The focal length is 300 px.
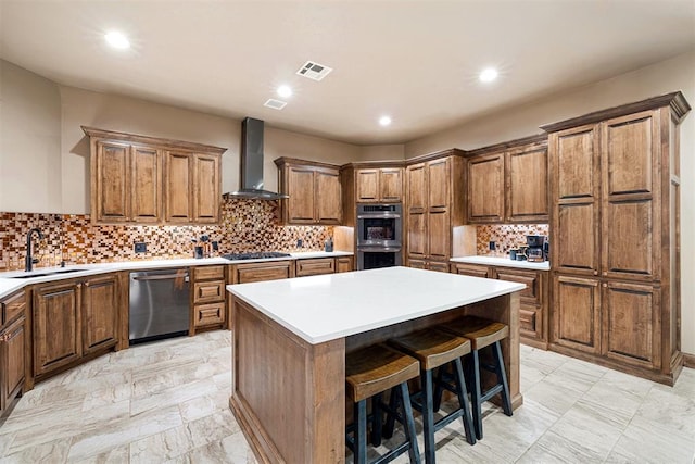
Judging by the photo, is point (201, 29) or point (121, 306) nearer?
point (201, 29)

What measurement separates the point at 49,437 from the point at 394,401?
87.3 inches

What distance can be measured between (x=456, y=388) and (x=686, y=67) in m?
3.67

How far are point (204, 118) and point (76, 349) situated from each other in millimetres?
3112

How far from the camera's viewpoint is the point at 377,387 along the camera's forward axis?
1.44m

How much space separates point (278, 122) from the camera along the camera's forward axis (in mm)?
4660

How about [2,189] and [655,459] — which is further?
[2,189]

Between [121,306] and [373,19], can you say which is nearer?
[373,19]

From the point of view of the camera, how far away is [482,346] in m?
1.93

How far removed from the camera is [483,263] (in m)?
3.79

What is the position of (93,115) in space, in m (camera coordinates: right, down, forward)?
(-2.98, -1.37, 3.56)

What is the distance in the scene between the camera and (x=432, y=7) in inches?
87.2

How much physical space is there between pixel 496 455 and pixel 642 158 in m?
2.75

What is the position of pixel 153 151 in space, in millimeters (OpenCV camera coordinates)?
(-2332, -967, 3650)

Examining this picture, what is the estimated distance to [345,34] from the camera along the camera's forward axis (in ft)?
8.29

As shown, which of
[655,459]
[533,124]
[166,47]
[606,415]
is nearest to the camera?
[655,459]

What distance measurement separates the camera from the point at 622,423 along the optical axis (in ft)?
6.82

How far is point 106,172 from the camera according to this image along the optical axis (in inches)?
134

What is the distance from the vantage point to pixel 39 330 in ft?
8.42

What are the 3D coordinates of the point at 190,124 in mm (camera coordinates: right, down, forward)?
(-2162, -1481, 4180)

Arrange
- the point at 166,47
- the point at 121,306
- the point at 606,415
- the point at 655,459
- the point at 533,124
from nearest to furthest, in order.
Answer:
the point at 655,459, the point at 606,415, the point at 166,47, the point at 121,306, the point at 533,124

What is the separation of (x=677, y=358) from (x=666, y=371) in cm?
35

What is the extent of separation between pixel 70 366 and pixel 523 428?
391cm
